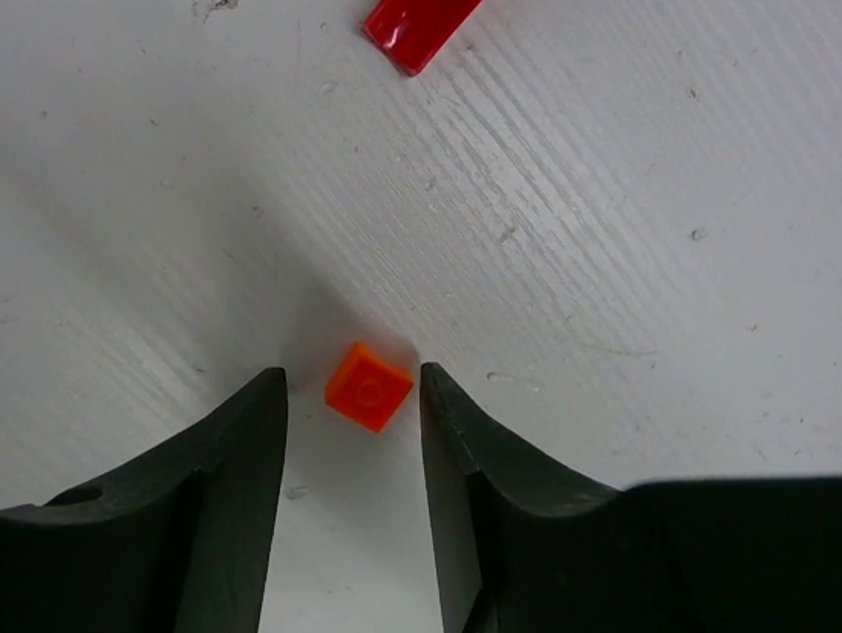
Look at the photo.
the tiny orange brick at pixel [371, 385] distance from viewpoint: 15 cm.
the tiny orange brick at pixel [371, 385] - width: 2 cm.
